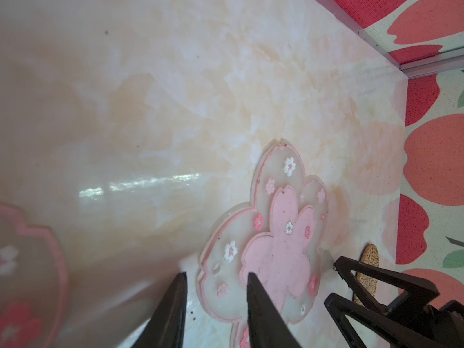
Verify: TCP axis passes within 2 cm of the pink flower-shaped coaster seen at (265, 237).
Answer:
no
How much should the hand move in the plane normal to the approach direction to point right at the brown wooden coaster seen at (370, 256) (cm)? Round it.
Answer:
right: 24 cm, down: 16 cm
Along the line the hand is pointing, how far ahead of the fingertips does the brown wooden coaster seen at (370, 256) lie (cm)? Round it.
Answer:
approx. 15 cm
